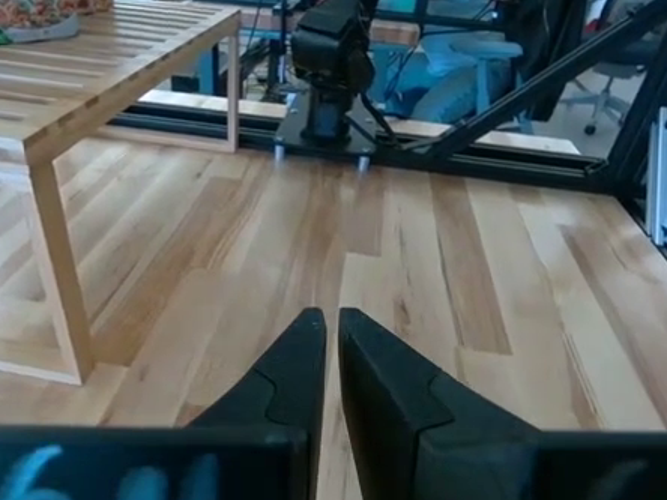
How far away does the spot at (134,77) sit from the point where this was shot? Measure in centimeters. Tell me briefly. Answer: Its depth is about 30.4 cm.
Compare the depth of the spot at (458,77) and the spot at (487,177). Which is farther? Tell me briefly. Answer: The spot at (458,77) sits farther back.
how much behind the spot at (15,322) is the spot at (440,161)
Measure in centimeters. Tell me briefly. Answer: The gap is 28.6 cm.
